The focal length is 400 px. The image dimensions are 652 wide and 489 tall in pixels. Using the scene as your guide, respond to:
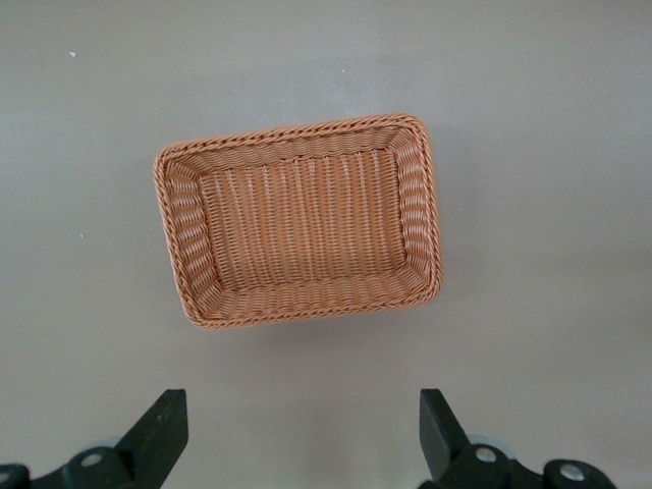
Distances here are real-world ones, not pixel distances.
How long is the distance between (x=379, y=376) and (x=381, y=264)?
0.578 feet

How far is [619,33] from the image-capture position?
20.19 inches

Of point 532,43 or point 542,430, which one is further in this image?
point 542,430

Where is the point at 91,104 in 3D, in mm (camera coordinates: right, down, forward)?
(-322, -196, 530)

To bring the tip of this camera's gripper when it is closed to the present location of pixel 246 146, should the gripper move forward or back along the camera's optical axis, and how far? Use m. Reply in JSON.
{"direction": "forward", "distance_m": 0.323}

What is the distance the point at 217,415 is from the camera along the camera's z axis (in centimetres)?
61.3

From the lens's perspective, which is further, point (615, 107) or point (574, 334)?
point (574, 334)

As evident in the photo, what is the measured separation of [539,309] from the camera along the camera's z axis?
0.581m

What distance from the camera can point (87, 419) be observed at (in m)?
0.615

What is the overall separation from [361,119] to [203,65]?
0.229m

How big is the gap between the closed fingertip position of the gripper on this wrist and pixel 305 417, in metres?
0.492

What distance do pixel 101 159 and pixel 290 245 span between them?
0.288 metres

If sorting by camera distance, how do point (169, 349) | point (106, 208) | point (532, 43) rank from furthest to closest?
point (169, 349) > point (106, 208) > point (532, 43)

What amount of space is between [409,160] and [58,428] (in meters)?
0.671

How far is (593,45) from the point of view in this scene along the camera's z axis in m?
0.515

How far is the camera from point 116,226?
22.05 inches

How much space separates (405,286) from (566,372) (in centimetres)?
30.1

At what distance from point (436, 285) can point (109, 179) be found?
47.0cm

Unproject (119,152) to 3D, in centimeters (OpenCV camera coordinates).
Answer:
(-28.9, -13.3, 54.1)

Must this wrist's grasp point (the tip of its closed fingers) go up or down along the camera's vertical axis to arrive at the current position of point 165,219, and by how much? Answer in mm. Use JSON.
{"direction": "up", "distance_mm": 99}

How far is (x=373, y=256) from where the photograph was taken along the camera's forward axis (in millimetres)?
562

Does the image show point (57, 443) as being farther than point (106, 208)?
Yes

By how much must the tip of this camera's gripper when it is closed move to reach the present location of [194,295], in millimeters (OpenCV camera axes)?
(-170, 0, 361)

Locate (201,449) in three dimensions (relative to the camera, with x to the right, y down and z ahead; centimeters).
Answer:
(-20.4, 32.0, 62.4)

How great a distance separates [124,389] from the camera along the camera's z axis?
0.605 m

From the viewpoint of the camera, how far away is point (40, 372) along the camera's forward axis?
1.971 feet

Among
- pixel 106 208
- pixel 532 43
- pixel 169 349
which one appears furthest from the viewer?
pixel 169 349
